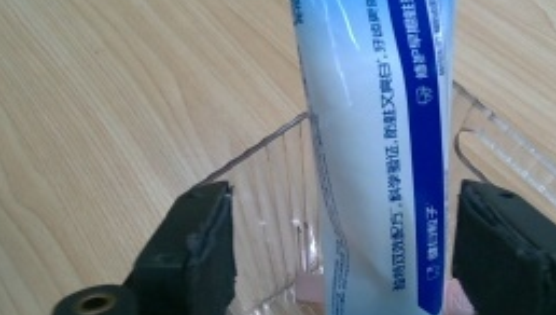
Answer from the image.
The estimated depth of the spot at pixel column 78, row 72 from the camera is 0.314 meters.
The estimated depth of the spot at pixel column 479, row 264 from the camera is 0.089 meters.
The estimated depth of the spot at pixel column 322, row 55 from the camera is 0.113 meters.
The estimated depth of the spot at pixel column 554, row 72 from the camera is 0.290 meters.
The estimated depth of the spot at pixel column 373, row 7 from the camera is 0.106 meters.
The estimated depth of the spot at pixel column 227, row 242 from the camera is 0.093 meters.
